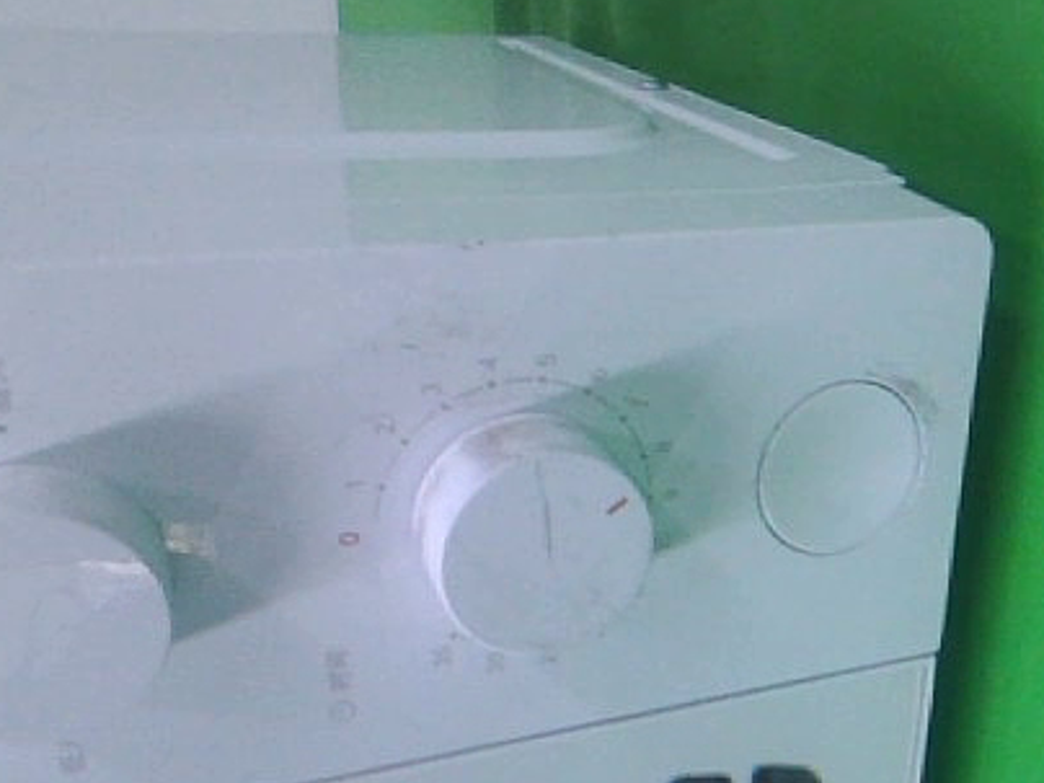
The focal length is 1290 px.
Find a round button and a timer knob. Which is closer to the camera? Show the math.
Round button: pixel (841, 463), depth ≈ 24.2 cm
Timer knob: pixel (536, 525), depth ≈ 20.5 cm
Compare the depths: 20.5 < 24.2
Answer: timer knob
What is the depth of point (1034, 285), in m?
0.248
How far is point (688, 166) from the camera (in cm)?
26.8
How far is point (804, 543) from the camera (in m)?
0.247
